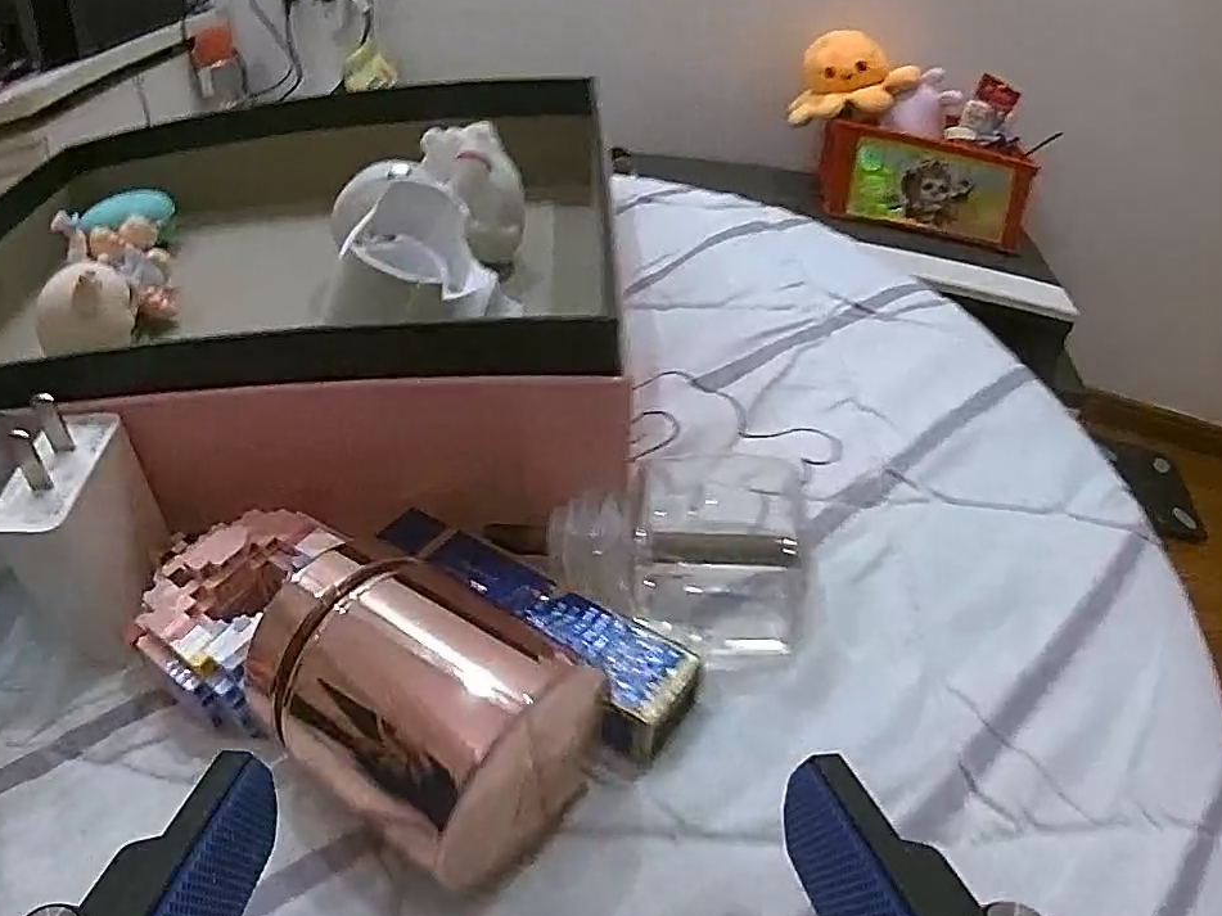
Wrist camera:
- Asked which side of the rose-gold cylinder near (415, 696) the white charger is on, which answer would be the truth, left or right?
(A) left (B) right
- (A) left
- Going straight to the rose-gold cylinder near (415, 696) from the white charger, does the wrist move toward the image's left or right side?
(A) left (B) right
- (B) right
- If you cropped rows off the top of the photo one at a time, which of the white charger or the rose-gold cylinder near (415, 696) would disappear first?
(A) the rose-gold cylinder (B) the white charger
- (B) the white charger
